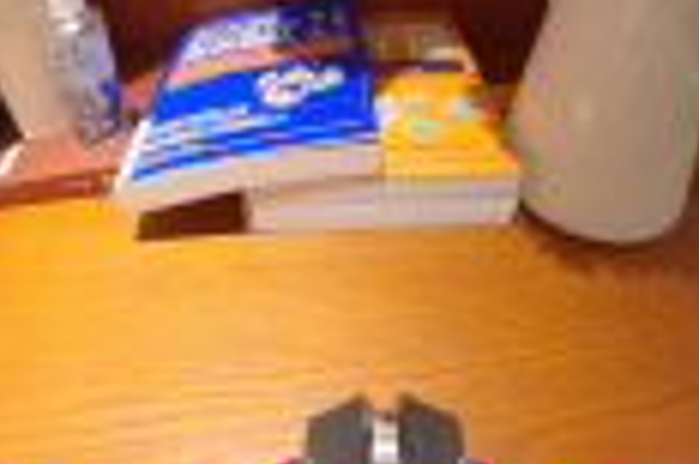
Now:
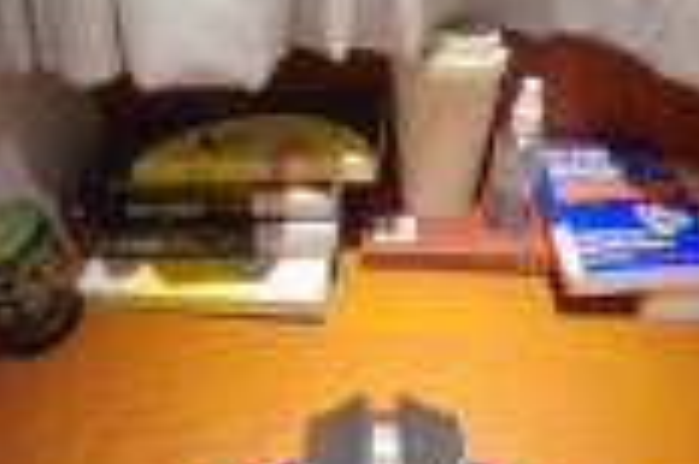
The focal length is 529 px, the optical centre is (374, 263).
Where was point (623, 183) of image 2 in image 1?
[271, 51]
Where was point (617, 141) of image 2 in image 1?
[307, 1]
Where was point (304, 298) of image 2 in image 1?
out of view
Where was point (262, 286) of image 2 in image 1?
out of view
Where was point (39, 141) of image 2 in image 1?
out of view
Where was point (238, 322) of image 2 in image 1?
out of view
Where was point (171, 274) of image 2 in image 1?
out of view
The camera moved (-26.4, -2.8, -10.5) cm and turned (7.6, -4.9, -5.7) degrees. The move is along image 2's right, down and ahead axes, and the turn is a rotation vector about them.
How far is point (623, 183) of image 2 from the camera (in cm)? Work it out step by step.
Same point in image 1: (271, 51)
Lens distortion: too large to triangulate
Depth ≈ 45.6 cm
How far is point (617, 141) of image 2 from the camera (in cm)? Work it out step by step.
Same point in image 1: (307, 1)
Lens distortion: too large to triangulate
Depth ≈ 51.4 cm
